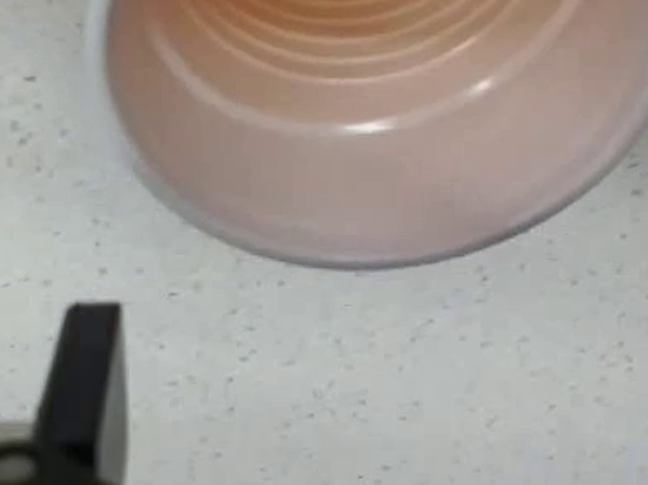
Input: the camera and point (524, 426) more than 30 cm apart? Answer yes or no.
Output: yes
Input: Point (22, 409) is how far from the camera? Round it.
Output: 43 cm
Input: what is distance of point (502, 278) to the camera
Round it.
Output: 40 cm
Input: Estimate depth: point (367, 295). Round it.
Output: 40 cm
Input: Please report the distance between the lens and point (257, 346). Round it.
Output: 42 cm
